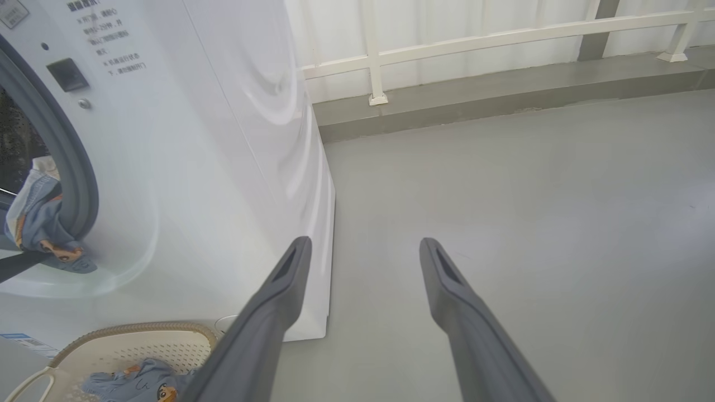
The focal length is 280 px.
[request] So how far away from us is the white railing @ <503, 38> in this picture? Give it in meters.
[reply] 0.810 metres
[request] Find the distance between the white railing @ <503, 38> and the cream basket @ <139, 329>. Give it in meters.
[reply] 1.100 metres
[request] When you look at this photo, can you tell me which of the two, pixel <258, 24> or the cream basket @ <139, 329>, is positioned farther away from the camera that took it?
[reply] the cream basket @ <139, 329>
